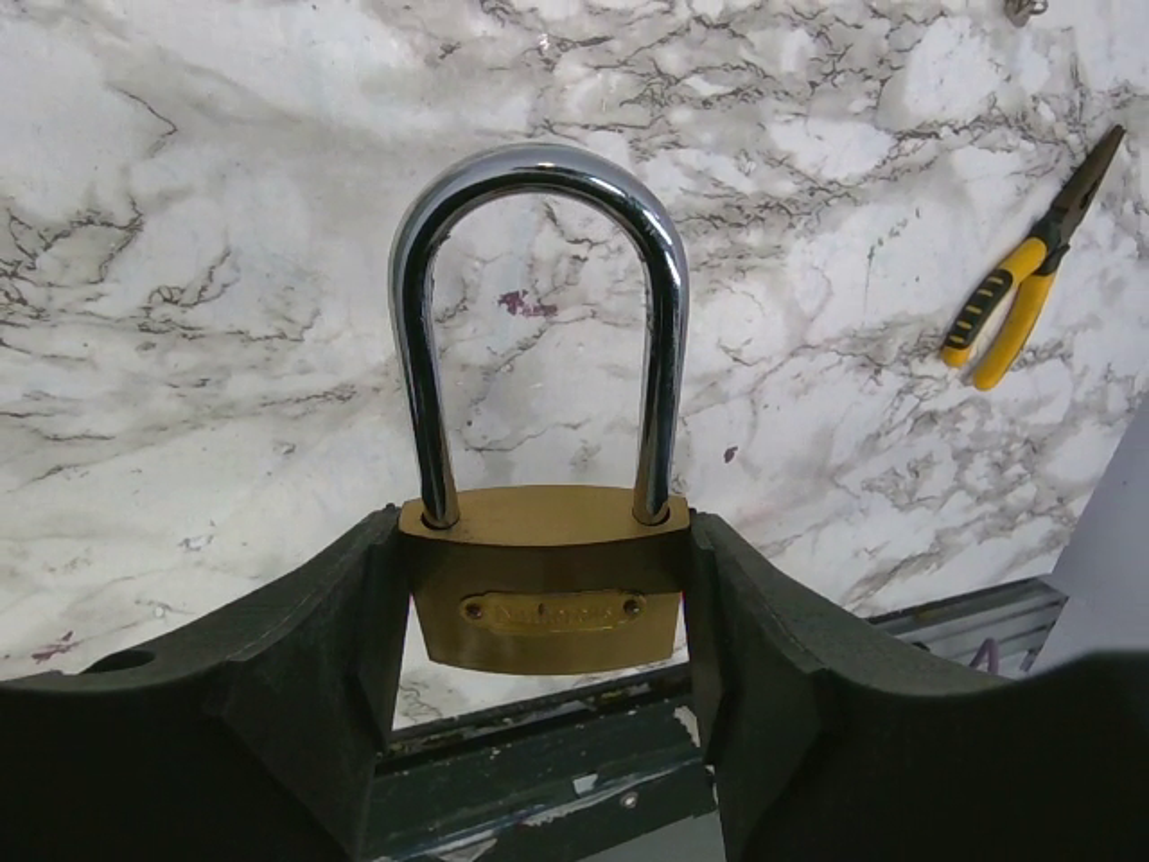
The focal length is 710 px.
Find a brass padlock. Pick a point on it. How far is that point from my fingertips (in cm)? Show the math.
Where the fingertips would meet: pixel (548, 529), depth ≈ 14.9 cm
Brass padlock: pixel (535, 579), depth ≈ 13.9 cm
Ahead = object depth − fingertip depth = 13.9 − 14.9 = -1.0 cm
Right of the fingertips ≈ -0.2 cm
Down from the fingertips ≈ 0.9 cm
Total distance = √(ahead² + right² + down²) = √((-1.0)² + (-0.2)² + 0.9²) = 1.4 cm
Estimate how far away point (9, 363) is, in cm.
19.8
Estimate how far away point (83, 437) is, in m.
0.215
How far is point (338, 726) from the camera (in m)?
0.097
